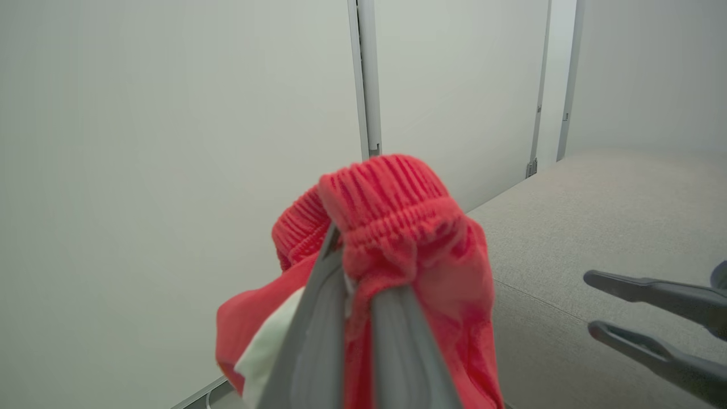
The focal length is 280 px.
Q1. Now determine: the waistband at <392, 205> or the spot at pixel <645, 325>, which is farther from the camera?
A1. spot at pixel <645, 325>

Q2. How far is the spot at pixel <168, 177> from me, looking through this camera, in cm? Digits only.
A2. 49.2

Q3. How far is the waistband at <392, 205> to the spot at pixel <515, 389>, in cm? Digits only.
A3. 54.8

Q4. Under 40 centimetres from the camera, the spot at pixel <608, 225>? Write 1 for yes and 0 for no.
A4. 0

Q5. What's the distance between the spot at pixel <608, 225> and the spot at pixel <264, 153>, in cm? Digits only.
A5. 70.8

Q6. hey which is further back, the spot at pixel <515, 389> or the spot at pixel <647, 168>
A6. spot at pixel <647, 168>

Q7. how far between the spot at pixel <647, 168> and the spot at pixel <664, 112>
I need it in cm. Digits only.
A7. 28.8

